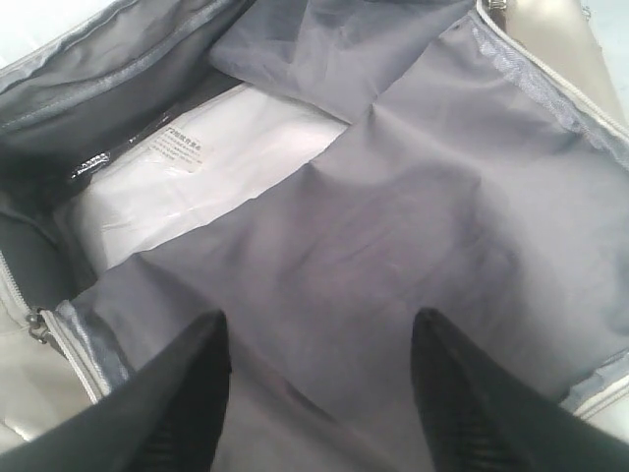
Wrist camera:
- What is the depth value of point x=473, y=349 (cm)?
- Somewhere near 9.3 centimetres.
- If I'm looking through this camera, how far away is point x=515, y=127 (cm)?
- Approximately 26.4 centimetres.
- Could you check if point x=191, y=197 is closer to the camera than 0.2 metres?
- no
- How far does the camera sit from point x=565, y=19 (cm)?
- That's 28.3 centimetres.
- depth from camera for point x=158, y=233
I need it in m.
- Point x=158, y=233 sits about 0.366 metres away.
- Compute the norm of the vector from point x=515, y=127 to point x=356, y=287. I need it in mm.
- Close to 123 millimetres.
